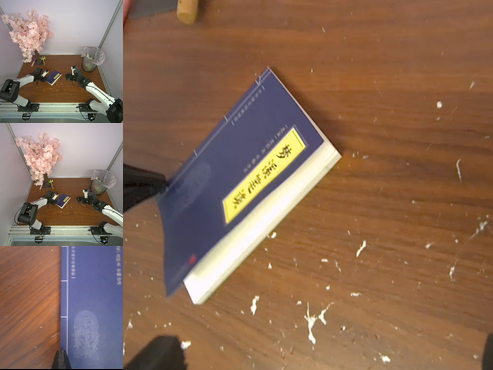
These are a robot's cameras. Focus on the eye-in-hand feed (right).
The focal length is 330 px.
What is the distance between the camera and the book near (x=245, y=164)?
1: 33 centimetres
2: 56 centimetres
1: 33 centimetres
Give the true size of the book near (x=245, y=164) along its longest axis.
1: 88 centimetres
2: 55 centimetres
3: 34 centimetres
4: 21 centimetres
4: 21 centimetres
